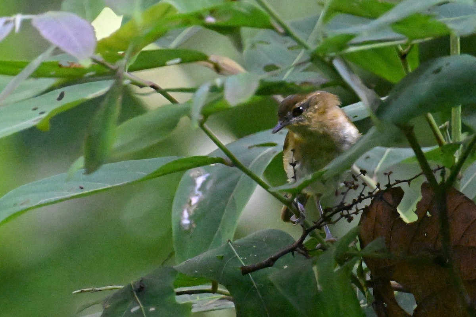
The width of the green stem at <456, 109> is 5 millimetres.
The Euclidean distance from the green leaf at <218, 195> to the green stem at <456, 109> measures 148 millimetres.
